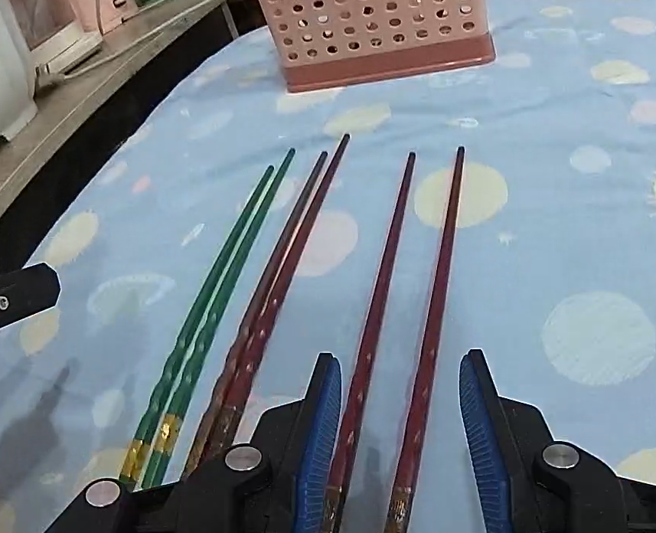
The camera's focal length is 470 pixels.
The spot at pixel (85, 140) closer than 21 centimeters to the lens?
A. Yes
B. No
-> B
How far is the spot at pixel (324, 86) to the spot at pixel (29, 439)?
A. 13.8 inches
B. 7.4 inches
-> A
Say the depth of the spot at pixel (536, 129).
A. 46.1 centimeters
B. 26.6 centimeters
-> B
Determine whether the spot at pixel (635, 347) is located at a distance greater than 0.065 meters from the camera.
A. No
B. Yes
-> B
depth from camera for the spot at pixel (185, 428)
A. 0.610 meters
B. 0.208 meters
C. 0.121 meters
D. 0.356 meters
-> B
